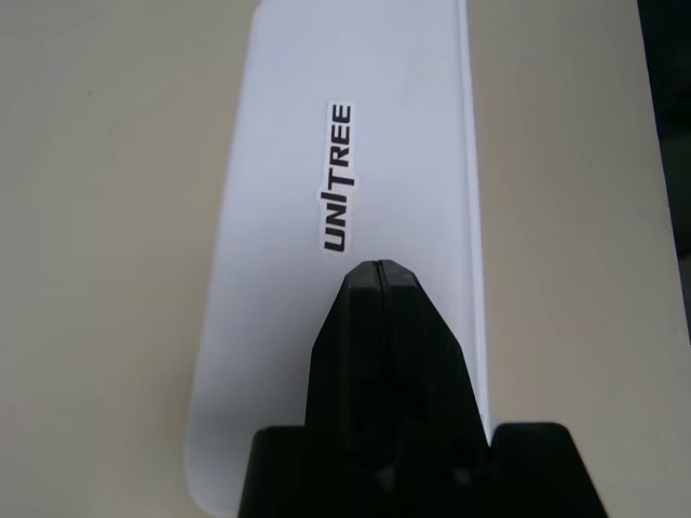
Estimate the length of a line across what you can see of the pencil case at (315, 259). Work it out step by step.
Real size ~ 9.2 cm
Endpoints: (214, 259), (481, 259)
Size in pixels = 481 - 214 = 267 px
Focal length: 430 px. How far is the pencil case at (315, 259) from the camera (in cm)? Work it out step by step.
Distance = focal length * real size / size in pixels = 430 * 9.2 / 267 = 14.8 cm
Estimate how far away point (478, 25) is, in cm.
18.8
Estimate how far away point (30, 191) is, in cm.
17.1
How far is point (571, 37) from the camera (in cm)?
18.3
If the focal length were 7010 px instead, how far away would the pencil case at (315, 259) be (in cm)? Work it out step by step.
Distance = focal length * real size / size in pixels = 7010 * 9.2 / 267 = 241.5 cm
